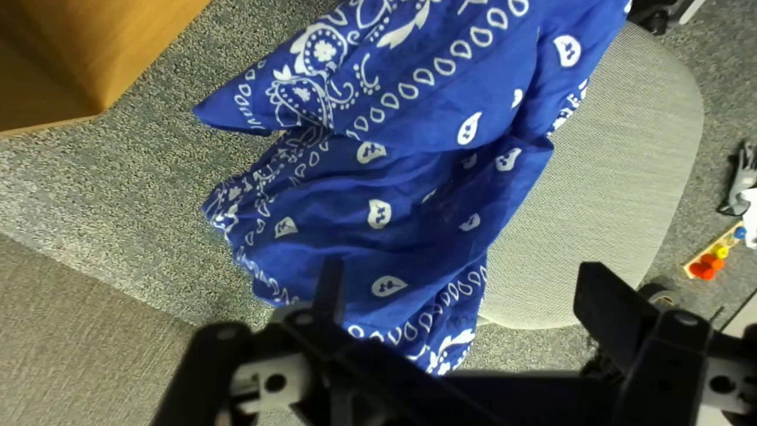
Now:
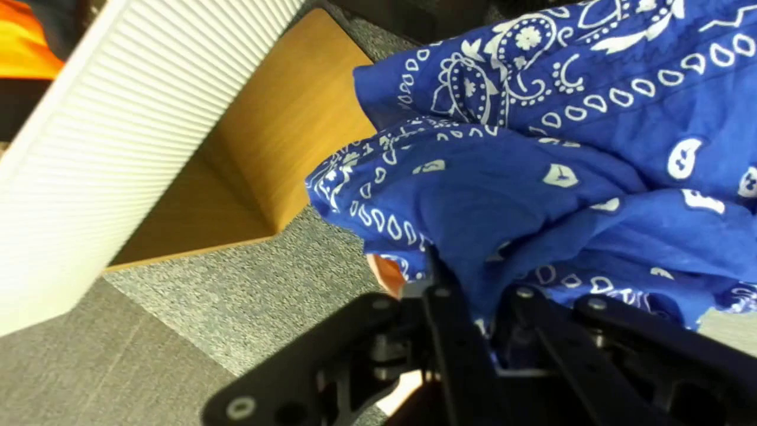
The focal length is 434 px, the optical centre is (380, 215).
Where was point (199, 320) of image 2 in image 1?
[16, 213]
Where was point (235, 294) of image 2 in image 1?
[59, 182]
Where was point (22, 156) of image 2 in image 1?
out of view
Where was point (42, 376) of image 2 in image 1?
out of view
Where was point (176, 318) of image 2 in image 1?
out of view
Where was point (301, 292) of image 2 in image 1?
[142, 178]
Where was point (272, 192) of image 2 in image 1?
[90, 61]
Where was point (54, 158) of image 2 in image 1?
out of view
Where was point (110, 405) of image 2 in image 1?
out of view
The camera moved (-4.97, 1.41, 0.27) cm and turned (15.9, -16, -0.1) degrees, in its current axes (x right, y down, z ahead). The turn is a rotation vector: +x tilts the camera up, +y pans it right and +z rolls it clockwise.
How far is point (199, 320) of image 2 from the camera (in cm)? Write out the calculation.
In image 1: (16, 213)
Lens distortion: small
Without the rotation = (16, 213) rotated by (-15.9, 16, 0.1) degrees = (179, 327)
Parallax in x = 179 - 199 = -20 px
Pixels from centre = 179 - 380 = -201 px
Depth = (focal length * move right - pixels from centre * move ahead) / parallax = (434 * (-4.97) - (-201) * 0.27) / (-20) = (-2156.98 - (-54.27)) / (-20) = -2102.71 / (-20) = 105.1 cm
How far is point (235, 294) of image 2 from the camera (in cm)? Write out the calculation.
In image 1: (59, 182)
Lens distortion: small
Without the rotation = (59, 182) rotated by (-15.9, 16, 0.1) degrees = (215, 300)
Parallax in x = 215 - 235 = -20 px
Pixels from centre = 215 - 380 = -165 px
Depth = (focal length * move right - pixels from centre * move ahead) / parallax = (434 * (-4.97) - (-165) * 0.27) / (-20) = (-2156.98 - (-44.55)) / (-20) = -2112.43 / (-20) = 105.6 cm
